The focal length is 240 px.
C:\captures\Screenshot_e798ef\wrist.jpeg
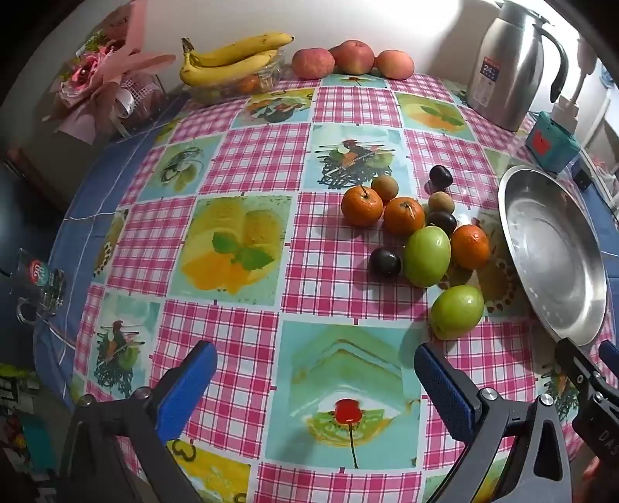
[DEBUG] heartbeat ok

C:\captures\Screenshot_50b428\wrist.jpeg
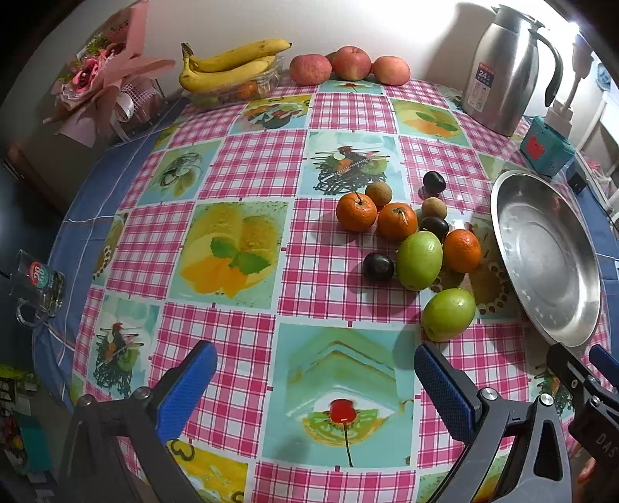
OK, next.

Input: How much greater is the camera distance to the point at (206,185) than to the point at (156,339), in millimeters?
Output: 69mm
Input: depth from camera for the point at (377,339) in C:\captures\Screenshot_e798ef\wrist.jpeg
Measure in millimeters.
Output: 177mm
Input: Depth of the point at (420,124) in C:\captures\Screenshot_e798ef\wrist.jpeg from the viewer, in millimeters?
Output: 263mm
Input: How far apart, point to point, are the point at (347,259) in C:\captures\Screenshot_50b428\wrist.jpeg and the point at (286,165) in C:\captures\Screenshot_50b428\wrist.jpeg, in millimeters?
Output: 140mm
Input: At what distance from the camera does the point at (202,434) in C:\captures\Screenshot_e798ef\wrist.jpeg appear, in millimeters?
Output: 152mm
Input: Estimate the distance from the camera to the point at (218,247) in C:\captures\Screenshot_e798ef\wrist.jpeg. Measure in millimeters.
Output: 221mm
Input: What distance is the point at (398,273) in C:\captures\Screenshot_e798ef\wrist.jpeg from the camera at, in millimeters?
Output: 187mm
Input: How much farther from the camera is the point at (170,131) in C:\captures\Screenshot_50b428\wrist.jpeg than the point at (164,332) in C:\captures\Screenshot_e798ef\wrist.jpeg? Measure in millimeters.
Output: 144mm
